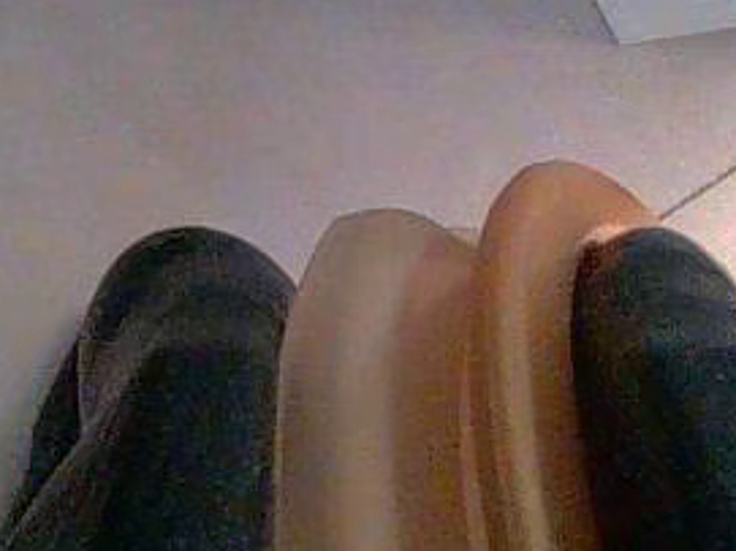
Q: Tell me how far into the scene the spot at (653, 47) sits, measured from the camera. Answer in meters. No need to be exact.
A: 0.67 meters
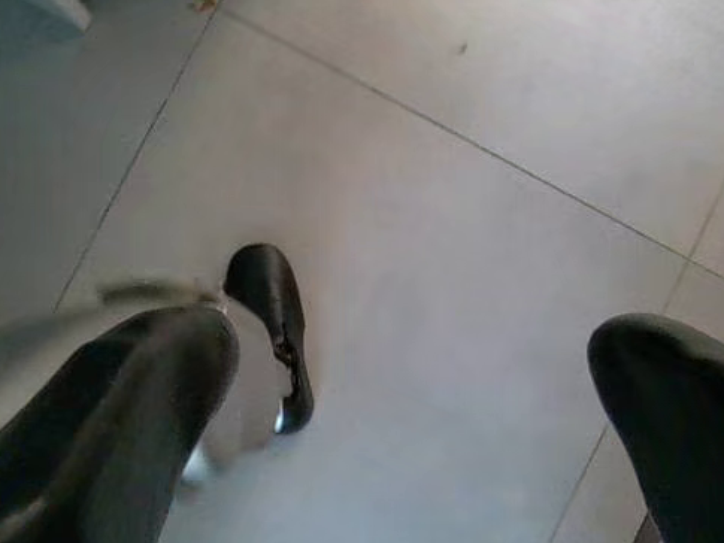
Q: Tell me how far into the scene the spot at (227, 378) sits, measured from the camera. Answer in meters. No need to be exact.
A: 0.11 meters
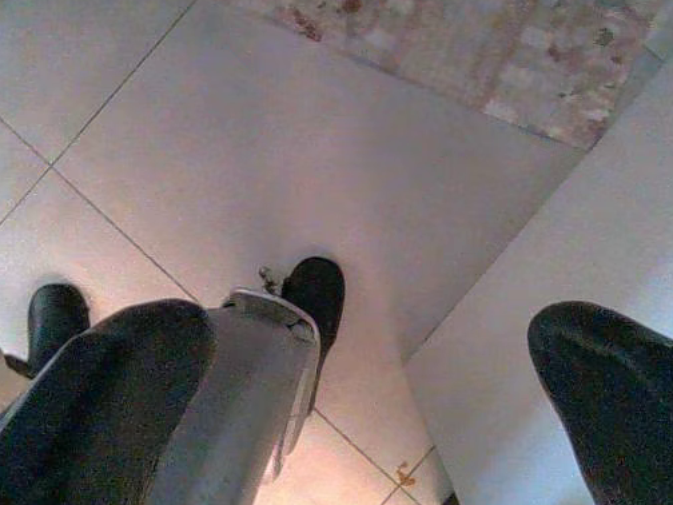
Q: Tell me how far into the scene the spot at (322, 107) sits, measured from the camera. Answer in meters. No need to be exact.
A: 0.66 meters
